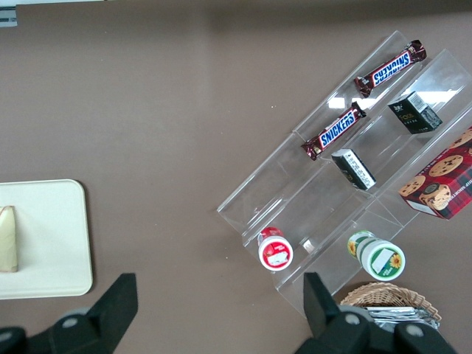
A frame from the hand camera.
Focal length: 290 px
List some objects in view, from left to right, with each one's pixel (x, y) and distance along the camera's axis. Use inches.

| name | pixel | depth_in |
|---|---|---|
| white red round container | [275, 252] | 16.4 |
| chocolate bar | [316, 145] | 21.1 |
| chocolate bar | [349, 164] | 18.0 |
| white green round container | [383, 260] | 15.0 |
| small black box | [411, 110] | 18.6 |

